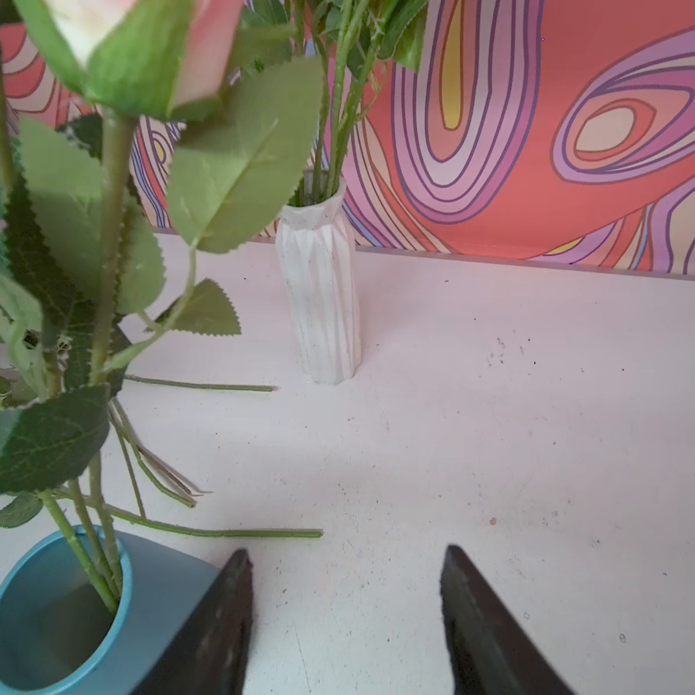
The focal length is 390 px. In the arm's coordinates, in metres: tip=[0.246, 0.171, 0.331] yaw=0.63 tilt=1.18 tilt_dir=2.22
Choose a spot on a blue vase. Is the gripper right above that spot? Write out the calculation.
Blue vase: at (167, 578)
Going straight down, the gripper lands at: (368, 668)
Gap right in the picture ≈ -0.114 m
Gap up in the picture ≈ 0.029 m
Picture right, in the arm's axes = (cos(yaw), sin(yaw)) = (cos(0.63), sin(0.63)) = (0.808, 0.589)
Picture up, in the arm's axes = (-sin(yaw), cos(yaw)) = (-0.589, 0.808)
Move = gap right × picture right + gap up × picture up = -0.114 × (0.808, 0.589) + 0.029 × (-0.589, 0.808) = (-0.109, -0.044) m
New position = tip + move = (0.246, 0.171) + (-0.109, -0.044) = (0.137, 0.127) m
Distance to move = √((-0.109)² + (-0.044)²) = 0.118 m
Lined up (within 0.02 m)? 0.118 ≥ 0.02, so no
